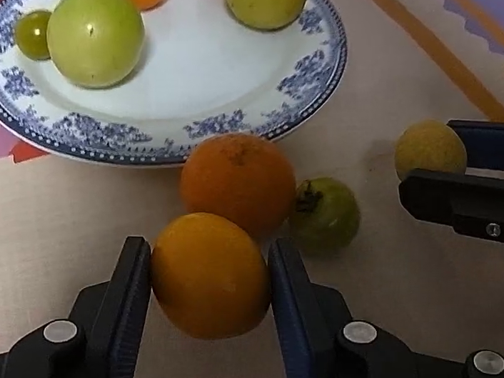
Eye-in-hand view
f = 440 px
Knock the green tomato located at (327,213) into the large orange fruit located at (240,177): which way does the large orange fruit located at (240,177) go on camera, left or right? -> left
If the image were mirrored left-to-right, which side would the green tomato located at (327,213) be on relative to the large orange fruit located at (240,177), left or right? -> left
